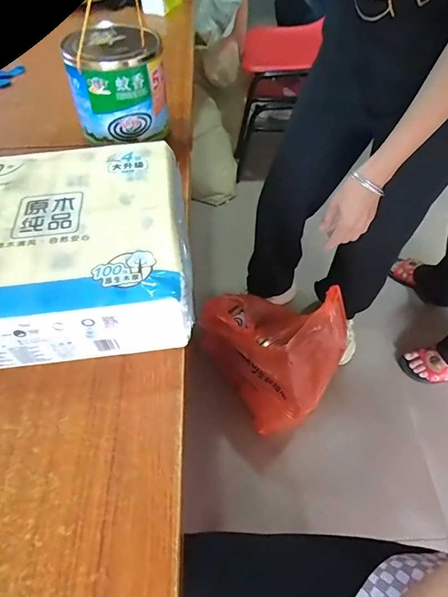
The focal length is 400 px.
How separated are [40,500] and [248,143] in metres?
1.38

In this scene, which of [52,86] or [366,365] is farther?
[366,365]

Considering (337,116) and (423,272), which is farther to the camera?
(423,272)

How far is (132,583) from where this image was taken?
316 millimetres

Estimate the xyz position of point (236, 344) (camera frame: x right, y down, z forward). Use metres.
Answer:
(0.025, 0.092, 0.800)

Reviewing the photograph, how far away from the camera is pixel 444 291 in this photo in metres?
1.12

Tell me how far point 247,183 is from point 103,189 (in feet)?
3.65

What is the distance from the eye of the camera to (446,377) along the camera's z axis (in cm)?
100.9

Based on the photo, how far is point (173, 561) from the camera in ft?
1.06

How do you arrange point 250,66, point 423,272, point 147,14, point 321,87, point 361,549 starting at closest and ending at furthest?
1. point 361,549
2. point 321,87
3. point 147,14
4. point 423,272
5. point 250,66

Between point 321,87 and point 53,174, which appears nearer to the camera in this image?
point 53,174

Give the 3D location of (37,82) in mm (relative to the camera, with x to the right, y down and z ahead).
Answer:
(-370, -431, 799)

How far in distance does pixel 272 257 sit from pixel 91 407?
0.71 metres

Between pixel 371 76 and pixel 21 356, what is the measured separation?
0.59 m

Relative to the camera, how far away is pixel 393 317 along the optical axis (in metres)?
1.19

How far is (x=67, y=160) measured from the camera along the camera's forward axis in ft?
1.66

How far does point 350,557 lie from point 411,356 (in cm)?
70.6

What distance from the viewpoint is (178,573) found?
0.32 meters

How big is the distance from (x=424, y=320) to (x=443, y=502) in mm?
493

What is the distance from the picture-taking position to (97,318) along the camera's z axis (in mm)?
384

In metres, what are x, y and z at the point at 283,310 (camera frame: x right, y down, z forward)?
(0.153, 0.032, 1.029)

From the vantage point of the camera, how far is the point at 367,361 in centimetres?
105.0

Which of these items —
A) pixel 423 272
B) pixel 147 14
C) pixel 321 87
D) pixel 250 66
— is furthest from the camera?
pixel 250 66
